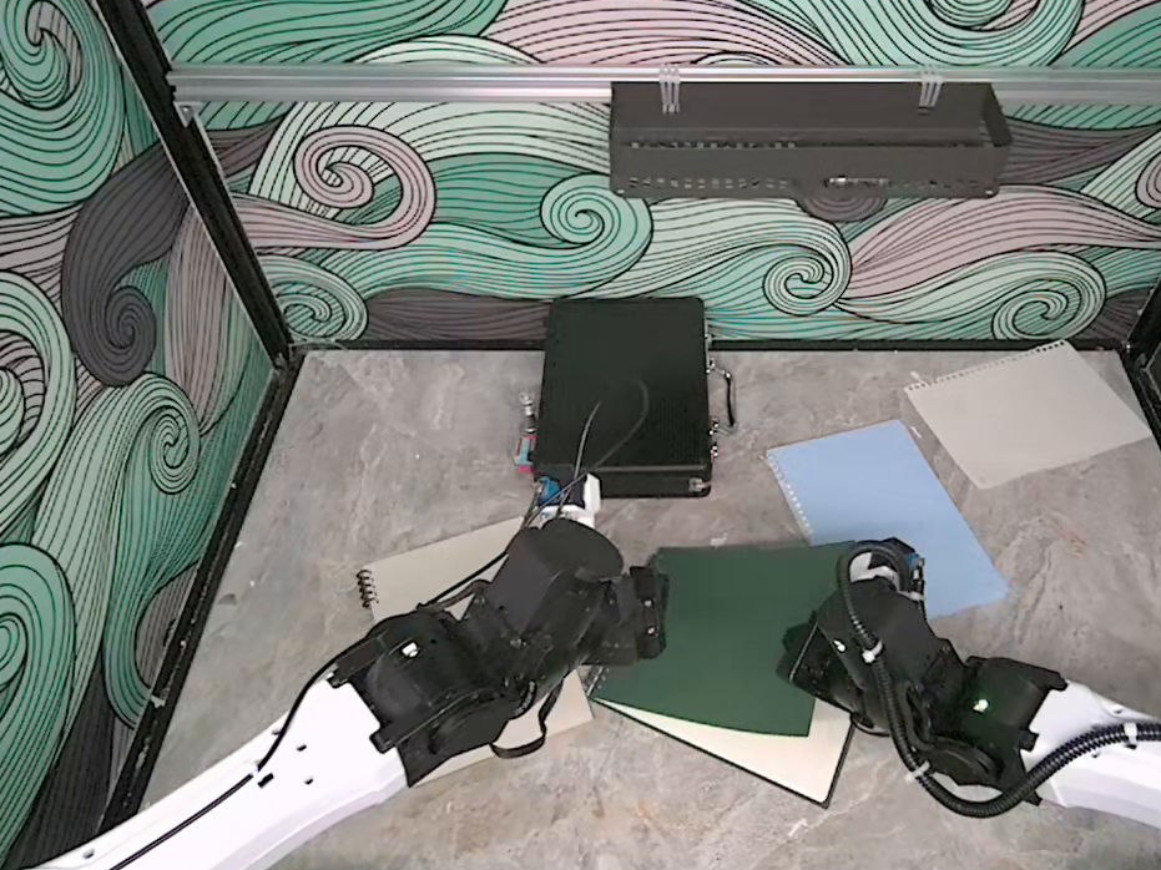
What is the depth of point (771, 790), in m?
0.86
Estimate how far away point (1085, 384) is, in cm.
121.0
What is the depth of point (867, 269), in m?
1.20
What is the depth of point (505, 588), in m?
0.54
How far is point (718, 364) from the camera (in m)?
1.20
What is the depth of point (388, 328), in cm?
127.0
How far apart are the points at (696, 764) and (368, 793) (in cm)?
45.7
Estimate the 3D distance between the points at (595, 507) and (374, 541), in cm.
46.2
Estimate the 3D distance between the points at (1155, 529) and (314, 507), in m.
0.98
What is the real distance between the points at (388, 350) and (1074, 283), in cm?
93.8
